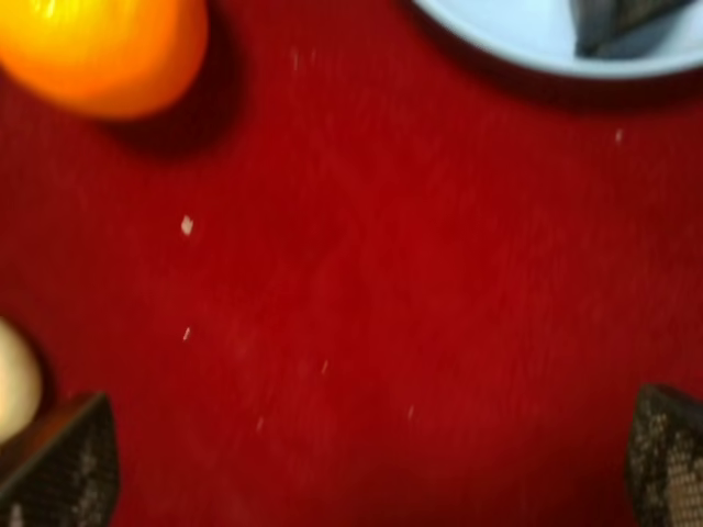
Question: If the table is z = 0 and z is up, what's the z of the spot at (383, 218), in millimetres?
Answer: 0

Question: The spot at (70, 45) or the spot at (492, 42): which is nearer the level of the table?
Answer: spot at (492, 42)

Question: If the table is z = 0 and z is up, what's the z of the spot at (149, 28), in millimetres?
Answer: 63

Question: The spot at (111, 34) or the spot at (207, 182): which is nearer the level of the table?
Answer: spot at (207, 182)

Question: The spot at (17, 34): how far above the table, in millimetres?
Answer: 69

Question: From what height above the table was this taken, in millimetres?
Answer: 286

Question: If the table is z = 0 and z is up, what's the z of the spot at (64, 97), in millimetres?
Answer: 59

